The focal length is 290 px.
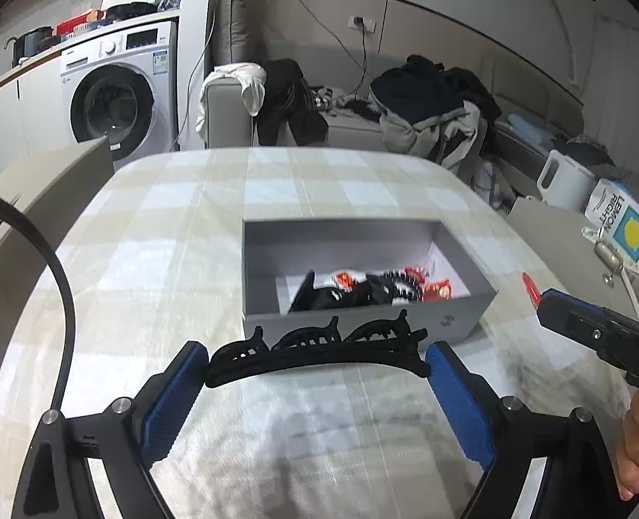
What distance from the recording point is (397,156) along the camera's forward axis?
23.21 inches

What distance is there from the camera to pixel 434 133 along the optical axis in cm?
115.0

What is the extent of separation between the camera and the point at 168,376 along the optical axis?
80mm

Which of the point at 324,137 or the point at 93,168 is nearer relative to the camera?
the point at 93,168

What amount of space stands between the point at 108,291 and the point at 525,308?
44.4 centimetres

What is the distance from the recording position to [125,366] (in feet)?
0.55

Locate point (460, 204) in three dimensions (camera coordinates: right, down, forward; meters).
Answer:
(0.242, -0.095, 0.446)

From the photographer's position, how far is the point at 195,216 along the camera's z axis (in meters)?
0.33

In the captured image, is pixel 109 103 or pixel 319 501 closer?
pixel 319 501

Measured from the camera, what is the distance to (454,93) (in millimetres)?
1110

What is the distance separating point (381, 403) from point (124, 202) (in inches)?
15.92

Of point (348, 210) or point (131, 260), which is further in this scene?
point (348, 210)

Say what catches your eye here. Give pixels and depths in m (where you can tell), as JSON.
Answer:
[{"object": "washing machine", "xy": [115, 98], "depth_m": 0.929}, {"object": "grey open box", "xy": [361, 318]}, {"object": "brown cardboard box", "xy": [27, 192]}, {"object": "white kettle", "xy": [566, 179]}, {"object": "lemon-print carton", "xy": [629, 228]}, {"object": "checked tablecloth", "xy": [204, 247], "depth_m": 0.283}]

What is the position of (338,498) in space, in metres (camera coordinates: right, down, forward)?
(0.012, 0.140, 0.125)

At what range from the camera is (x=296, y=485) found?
12.9 centimetres

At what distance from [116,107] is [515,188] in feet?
7.91

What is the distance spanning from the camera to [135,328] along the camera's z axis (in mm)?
195
